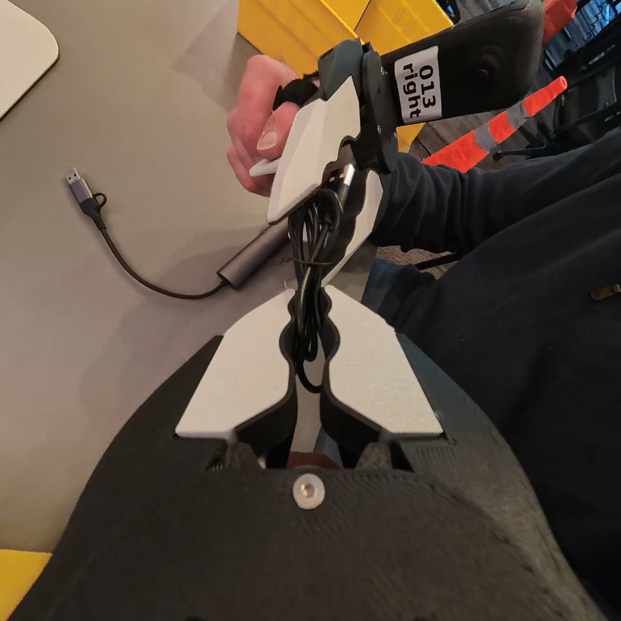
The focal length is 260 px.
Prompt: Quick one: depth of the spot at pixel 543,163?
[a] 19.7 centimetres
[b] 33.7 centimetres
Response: [b] 33.7 centimetres

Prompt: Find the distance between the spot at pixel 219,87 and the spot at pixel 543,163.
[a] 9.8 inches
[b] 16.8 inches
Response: [b] 16.8 inches

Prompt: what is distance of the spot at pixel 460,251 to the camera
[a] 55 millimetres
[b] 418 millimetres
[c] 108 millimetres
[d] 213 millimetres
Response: [b] 418 millimetres

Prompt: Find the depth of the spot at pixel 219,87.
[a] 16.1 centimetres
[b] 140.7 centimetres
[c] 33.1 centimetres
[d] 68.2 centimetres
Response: [c] 33.1 centimetres

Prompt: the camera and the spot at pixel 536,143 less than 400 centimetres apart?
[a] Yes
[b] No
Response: [a] Yes

